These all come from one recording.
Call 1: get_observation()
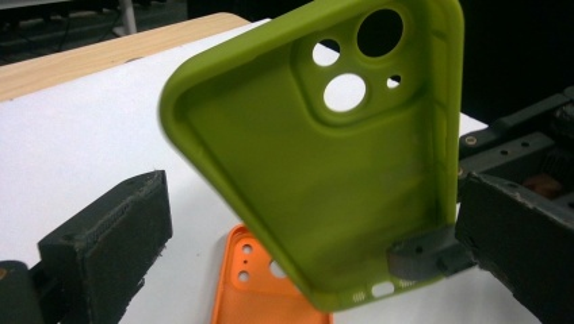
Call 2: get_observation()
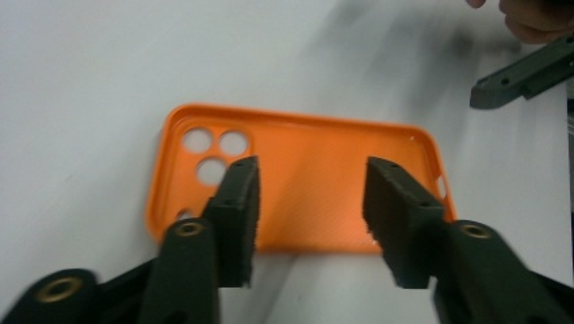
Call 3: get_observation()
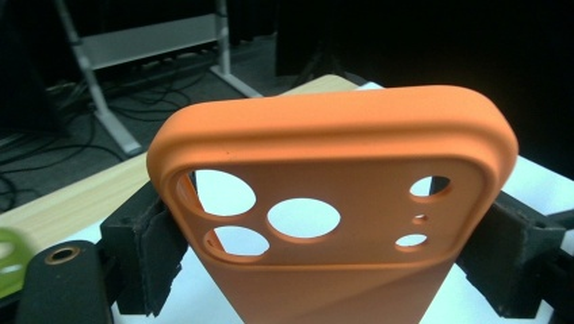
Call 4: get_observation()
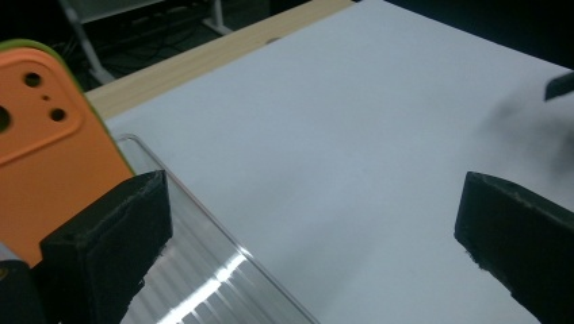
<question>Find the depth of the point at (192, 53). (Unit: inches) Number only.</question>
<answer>18.2</answer>
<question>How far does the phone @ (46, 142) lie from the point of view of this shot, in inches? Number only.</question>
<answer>6.5</answer>
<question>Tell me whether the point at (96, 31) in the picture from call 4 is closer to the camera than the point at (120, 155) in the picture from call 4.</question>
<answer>no</answer>
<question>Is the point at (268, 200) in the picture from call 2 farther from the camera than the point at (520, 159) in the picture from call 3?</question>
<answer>no</answer>
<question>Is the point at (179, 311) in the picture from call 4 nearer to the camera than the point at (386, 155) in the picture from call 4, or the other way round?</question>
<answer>point at (179, 311) in the picture from call 4</answer>
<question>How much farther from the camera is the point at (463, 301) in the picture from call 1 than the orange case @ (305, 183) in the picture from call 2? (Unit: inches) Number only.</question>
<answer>2.7</answer>
